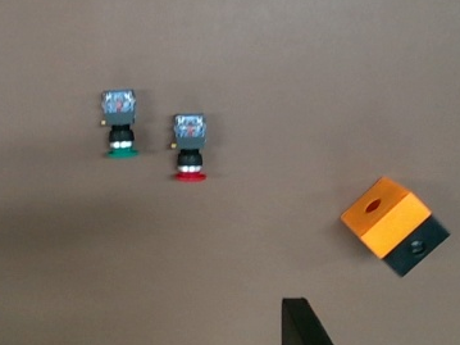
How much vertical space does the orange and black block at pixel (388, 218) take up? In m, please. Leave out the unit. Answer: 0.078
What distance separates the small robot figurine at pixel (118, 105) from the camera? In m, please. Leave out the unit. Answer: 0.570
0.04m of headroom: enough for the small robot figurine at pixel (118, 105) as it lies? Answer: Yep.
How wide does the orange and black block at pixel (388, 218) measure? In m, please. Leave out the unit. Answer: 0.090
